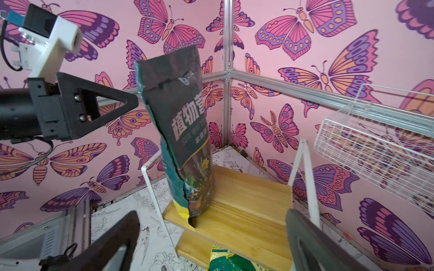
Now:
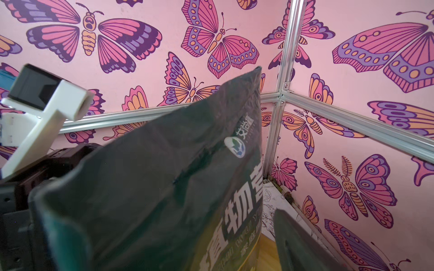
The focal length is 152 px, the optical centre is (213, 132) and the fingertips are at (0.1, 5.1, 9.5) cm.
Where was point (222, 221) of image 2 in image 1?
[181, 113]
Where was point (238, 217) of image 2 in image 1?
[190, 117]
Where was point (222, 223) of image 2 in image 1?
[181, 114]
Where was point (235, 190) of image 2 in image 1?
[187, 102]
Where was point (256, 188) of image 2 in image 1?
[199, 106]
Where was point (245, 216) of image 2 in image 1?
[195, 119]
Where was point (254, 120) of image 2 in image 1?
[195, 73]
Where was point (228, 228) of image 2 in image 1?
[185, 120]
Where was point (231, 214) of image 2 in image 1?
[186, 113]
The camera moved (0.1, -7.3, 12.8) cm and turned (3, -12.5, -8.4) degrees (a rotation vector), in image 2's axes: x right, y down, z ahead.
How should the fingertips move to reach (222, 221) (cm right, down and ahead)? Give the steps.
Match in image 1: (181, 113)
Lens distortion: small, but non-square pixels can throw off triangulation
Depth by eye ~ 10.2 cm
Right of the camera ~ 0.6 cm
Down from the camera ~ 5.5 cm
From the fingertips = (right, down, depth) - fingertips = (0.6, 5.5, 10.2) - (0.1, 5.1, 9.5) = (0.5, 0.4, 0.7) cm
Between the fingers? yes
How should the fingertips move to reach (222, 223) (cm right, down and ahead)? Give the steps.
Match in image 1: (181, 114)
Lens distortion: small, but non-square pixels can throw off triangulation
Depth by eye ~ 10.2 cm
Right of the camera ~ 0.6 cm
Down from the camera ~ 5.6 cm
From the fingertips = (right, down, depth) - fingertips = (0.6, 5.6, 10.2) - (0.1, 5.1, 9.5) = (0.5, 0.5, 0.7) cm
Between the fingers? yes
